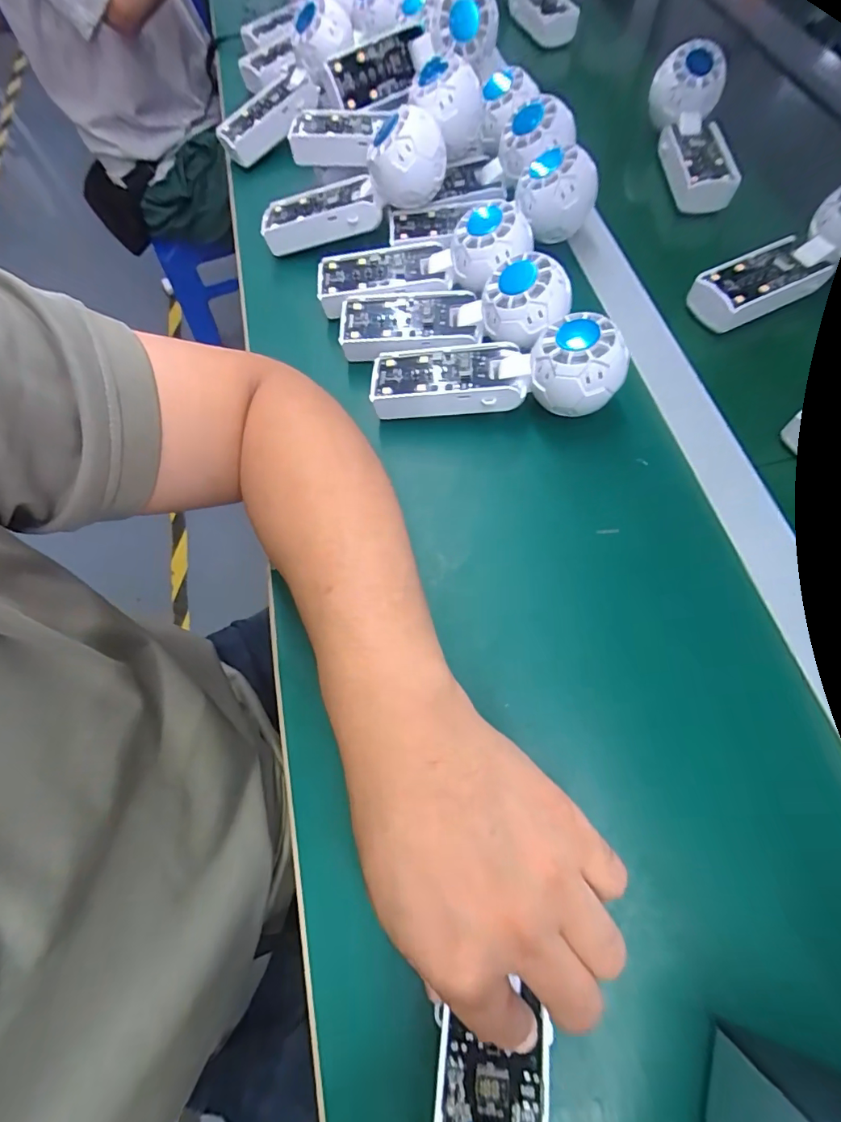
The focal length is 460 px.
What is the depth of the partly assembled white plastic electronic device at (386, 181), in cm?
40.2
